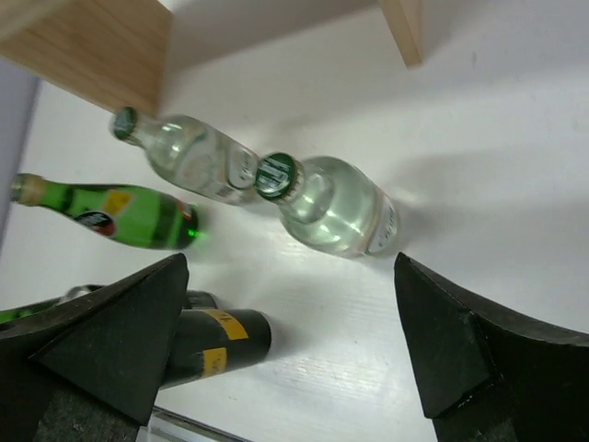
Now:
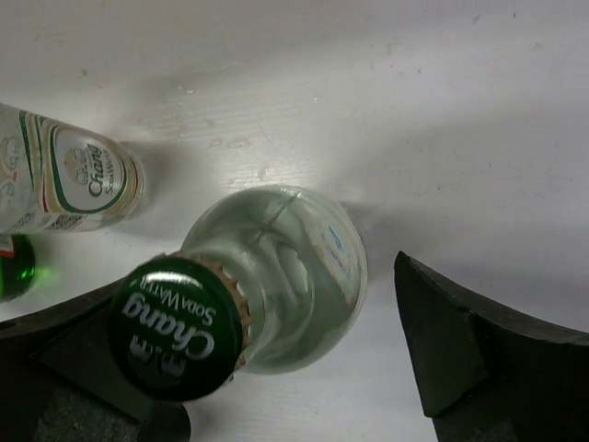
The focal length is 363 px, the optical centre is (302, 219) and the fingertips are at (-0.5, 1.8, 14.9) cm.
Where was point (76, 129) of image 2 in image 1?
[239, 144]
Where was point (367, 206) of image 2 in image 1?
[406, 201]
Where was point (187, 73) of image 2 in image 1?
[304, 118]
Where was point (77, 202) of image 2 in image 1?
[233, 180]
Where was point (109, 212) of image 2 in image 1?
[247, 192]
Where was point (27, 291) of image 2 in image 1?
[189, 246]
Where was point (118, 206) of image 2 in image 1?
[252, 190]
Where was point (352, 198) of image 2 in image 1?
[395, 194]
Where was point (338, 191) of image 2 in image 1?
[387, 189]
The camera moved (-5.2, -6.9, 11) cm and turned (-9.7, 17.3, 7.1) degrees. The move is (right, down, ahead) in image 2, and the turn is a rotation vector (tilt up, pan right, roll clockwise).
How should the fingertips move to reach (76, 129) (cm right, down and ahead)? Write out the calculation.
In image 1: (239, 144)
Lens distortion: small
Corrected for the turn = (239, 144) rotated by (9.7, -17.3, -7.1) degrees = (94, 81)
Shift in y = 81 − 129 = -48 px
Pixels from centre = 81 − 219 = -138 px
Depth = (focal length × move down − pixels from centre × move ahead) / shift = (363 × (-6.9) − (-138) × 11) / (-48) = (-2504.7 − (-1518)) / (-48) = -986.7 / (-48) = 20.6 cm
Right of the camera = (x − centre x) × depth / focal length = (76 − 302) × 20.6 / 363 = -12.8 cm
Down from the camera = (y − centre y) × depth / focal length = (129 − 219) × 20.6 / 363 = -5.1 cm
From the fingertips = (right, down, depth) − fingertips = (-12.8, -5.1, 20.6) − (-0.5, 1.8, 14.9) = (-12.3, -6.9, 5.7) cm
Between the fingers? no
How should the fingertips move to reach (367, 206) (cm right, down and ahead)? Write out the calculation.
In image 1: (406, 201)
Lens distortion: small
Corrected for the turn = (406, 201) rotated by (9.7, -17.3, -7.1) degrees = (288, 134)
Shift in x = 288 − 367 = -79 px
Pixels from centre = 288 − 302 = -14 px
Depth = (focal length × move right − pixels from centre × move ahead) / shift = (363 × (-5.2) − (-14) × 11) / (-79) = (-1887.6 − (-154)) / (-79) = -1733.6 / (-79) = 21.9 cm
Right of the camera = (x − centre x) × depth / focal length = (367 − 302) × 21.9 / 363 = 3.9 cm
Down from the camera = (y − centre y) × depth / focal length = (206 − 219) × 21.9 / 363 = -0.8 cm
From the fingertips = (right, down, depth) − fingertips = (3.9, -0.8, 21.9) − (-0.5, 1.8, 14.9) = (4.4, -2.6, 7.0) cm
Between the fingers? no
